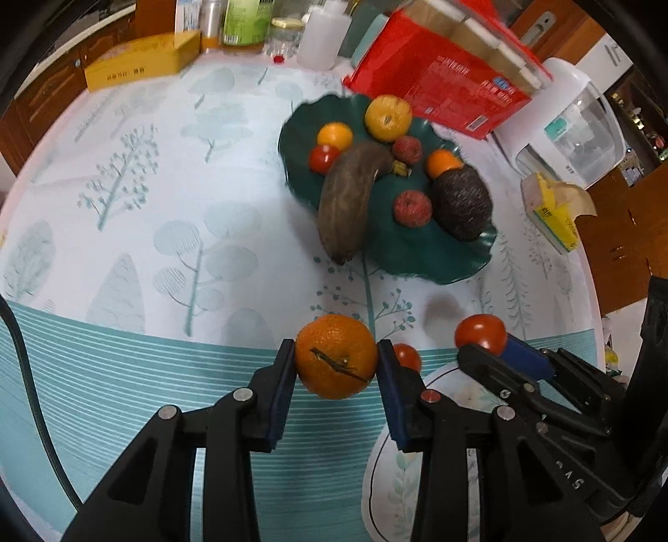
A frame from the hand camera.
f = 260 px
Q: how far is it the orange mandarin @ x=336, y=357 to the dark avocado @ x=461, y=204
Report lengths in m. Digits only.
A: 0.17
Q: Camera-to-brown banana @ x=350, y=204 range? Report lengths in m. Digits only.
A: 0.15
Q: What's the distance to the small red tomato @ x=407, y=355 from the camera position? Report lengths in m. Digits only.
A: 0.16
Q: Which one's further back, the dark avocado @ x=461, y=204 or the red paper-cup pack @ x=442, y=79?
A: red paper-cup pack
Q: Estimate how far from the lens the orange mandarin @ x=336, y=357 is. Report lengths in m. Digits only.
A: 0.10
